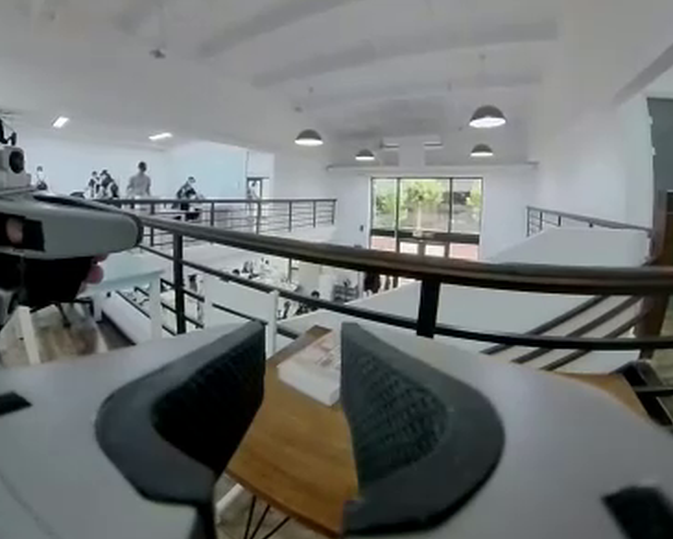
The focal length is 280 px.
What distance separates the point at <70, 355> from the camera? Use cm.
Depth: 161 centimetres.
Of the point at <421, 8> and the dark railing at pixel <485, 270>, which is a longer way from the camera?
The point at <421, 8> is farther.
